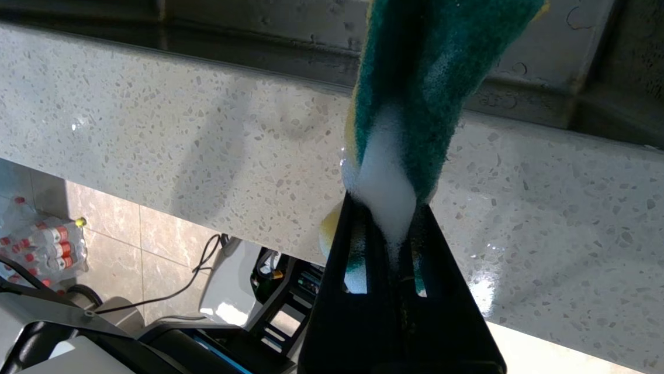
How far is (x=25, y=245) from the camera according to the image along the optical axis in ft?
4.96

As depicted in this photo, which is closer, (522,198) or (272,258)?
(522,198)

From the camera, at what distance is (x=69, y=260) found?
5.277 ft

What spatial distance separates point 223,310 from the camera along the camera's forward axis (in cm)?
113.8

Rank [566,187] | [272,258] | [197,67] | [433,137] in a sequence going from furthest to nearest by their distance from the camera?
1. [272,258]
2. [197,67]
3. [566,187]
4. [433,137]

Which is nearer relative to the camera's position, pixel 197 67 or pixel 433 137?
pixel 433 137

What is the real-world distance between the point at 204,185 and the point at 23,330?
11.42 inches

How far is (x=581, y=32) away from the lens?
31.7cm

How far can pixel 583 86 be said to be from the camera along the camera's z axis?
0.33 meters

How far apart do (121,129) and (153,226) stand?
4.491ft

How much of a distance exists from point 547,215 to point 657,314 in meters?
0.07

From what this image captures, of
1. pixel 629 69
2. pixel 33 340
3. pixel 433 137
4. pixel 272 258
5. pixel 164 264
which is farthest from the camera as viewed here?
pixel 164 264

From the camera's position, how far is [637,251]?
16.1 cm

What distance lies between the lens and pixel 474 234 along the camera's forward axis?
187 mm

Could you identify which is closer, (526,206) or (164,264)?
(526,206)

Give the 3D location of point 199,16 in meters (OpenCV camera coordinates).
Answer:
(-0.151, -0.193, 0.434)

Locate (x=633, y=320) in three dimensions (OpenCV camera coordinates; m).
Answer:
(0.142, 0.063, 0.169)

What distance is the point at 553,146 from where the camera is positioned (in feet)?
0.54

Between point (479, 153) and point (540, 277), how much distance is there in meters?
0.07

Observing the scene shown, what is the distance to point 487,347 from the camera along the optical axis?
0.07 m

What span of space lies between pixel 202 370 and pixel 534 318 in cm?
40.7

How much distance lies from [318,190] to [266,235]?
4.8 centimetres

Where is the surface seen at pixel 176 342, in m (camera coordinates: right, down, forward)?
(-0.199, 0.200, 0.481)
